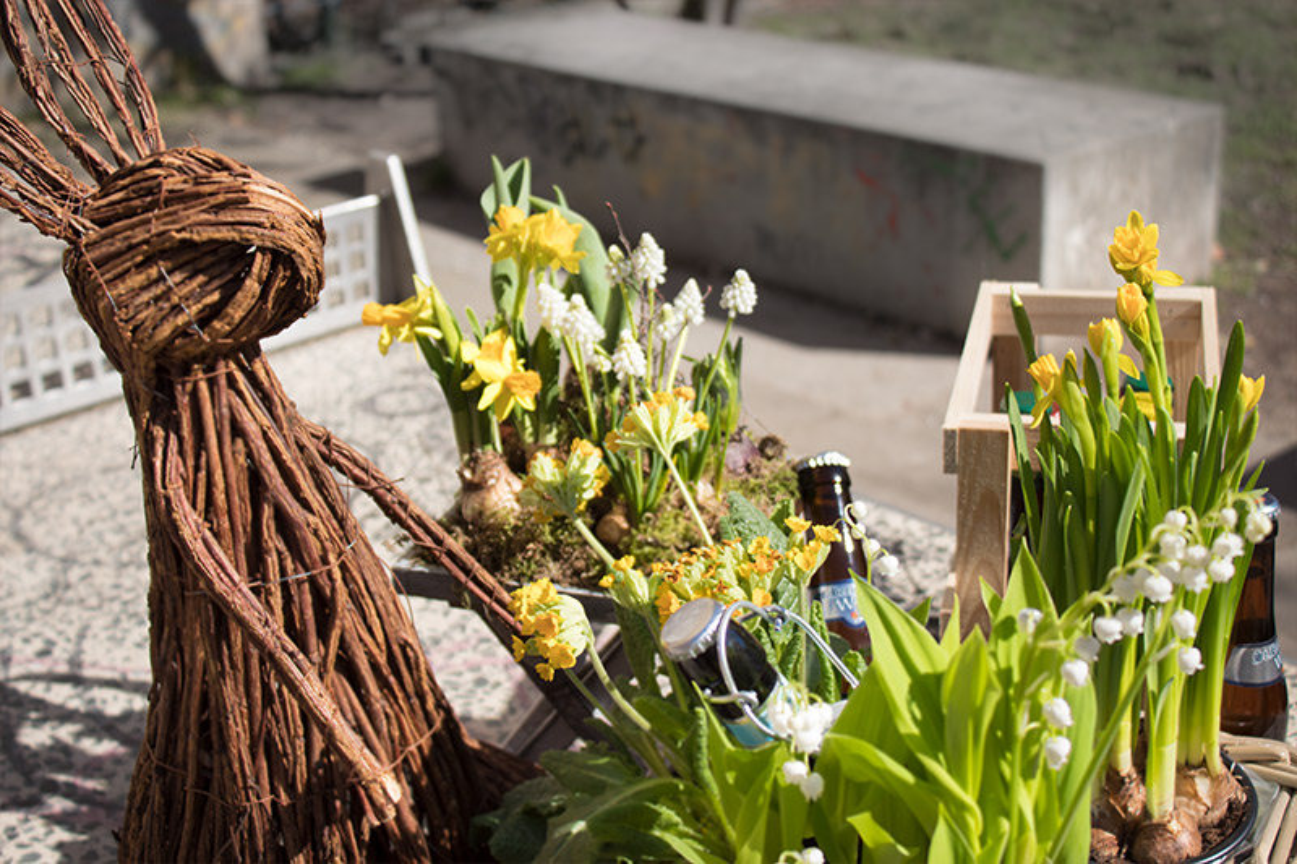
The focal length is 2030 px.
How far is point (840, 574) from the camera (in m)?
1.619
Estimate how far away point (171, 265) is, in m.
1.317
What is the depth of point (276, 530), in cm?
143.6
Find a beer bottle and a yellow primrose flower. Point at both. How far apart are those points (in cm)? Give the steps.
Beer bottle: pixel (1257, 650), depth ≈ 149.7 cm
Yellow primrose flower: pixel (657, 423), depth ≈ 149.1 cm
Difference across the image ≈ 47.4 cm
Depth difference = 149.7 − 149.1 = 0.6 cm
Distance = √(difference across the image² + depth difference²) = √(47.4² + 0.6²) = 47.4 cm
